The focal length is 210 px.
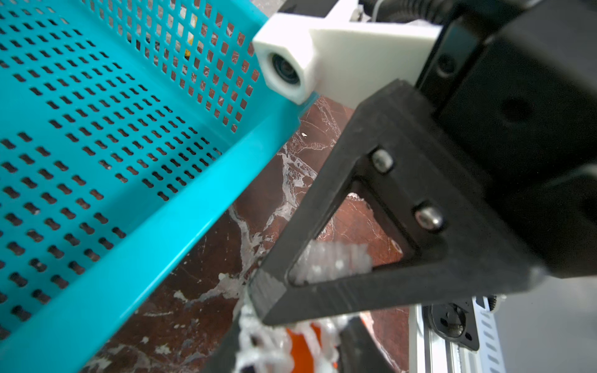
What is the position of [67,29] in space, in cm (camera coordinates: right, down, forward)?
(-21.4, -13.6, 19.4)

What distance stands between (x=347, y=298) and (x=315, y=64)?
0.284 feet

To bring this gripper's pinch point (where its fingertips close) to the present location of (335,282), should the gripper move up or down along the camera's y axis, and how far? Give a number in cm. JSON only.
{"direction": "up", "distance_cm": 2.2}

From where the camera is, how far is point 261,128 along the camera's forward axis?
107 mm

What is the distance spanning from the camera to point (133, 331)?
5.11 inches

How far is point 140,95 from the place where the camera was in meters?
0.20

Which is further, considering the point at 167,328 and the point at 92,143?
the point at 92,143

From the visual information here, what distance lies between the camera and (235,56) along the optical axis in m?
0.17

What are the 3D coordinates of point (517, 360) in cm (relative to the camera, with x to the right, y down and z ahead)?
(26.7, 19.8, 25.2)

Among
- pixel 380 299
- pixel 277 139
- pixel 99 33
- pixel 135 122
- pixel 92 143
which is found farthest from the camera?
pixel 99 33

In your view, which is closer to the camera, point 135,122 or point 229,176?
point 229,176

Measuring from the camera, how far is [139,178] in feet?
0.55

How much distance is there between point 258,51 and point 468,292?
0.11 metres

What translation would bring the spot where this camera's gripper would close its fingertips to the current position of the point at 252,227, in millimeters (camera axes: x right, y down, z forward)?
(-41, -15, 97)

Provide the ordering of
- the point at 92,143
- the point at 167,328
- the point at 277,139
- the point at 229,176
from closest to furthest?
the point at 229,176 < the point at 277,139 < the point at 167,328 < the point at 92,143

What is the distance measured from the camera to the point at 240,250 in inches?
7.02

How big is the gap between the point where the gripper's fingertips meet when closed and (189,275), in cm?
10.0

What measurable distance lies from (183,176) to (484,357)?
14.34 inches

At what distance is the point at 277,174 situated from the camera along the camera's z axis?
0.754ft

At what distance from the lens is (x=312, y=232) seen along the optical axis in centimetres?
7.1

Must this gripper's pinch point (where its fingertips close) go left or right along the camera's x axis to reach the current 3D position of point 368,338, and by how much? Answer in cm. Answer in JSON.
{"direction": "right", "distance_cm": 2.3}

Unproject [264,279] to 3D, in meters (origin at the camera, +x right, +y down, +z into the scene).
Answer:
(-0.011, 0.030, 0.073)

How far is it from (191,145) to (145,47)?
99mm

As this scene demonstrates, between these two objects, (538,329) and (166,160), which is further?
(538,329)

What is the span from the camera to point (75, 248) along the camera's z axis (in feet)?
0.44

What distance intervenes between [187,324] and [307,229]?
12.9 centimetres

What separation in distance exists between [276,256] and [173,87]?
0.689ft
